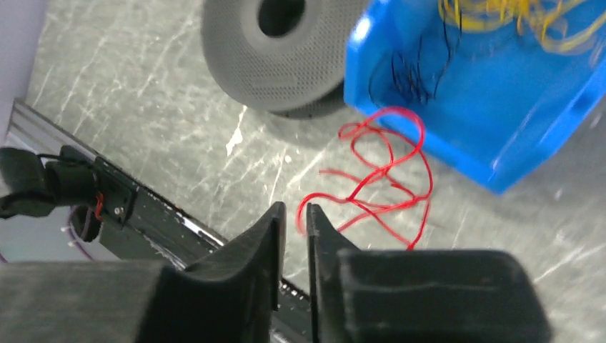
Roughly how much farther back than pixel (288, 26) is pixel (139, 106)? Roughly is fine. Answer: Approximately 0.13 m.
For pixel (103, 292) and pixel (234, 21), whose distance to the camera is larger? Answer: Pixel (234, 21).
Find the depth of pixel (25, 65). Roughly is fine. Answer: Approximately 0.60 m.
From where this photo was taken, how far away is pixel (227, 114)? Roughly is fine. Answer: Approximately 0.41 m.
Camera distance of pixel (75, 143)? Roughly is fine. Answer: Approximately 0.54 m.
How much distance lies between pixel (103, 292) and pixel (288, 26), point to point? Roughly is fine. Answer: Approximately 0.36 m.
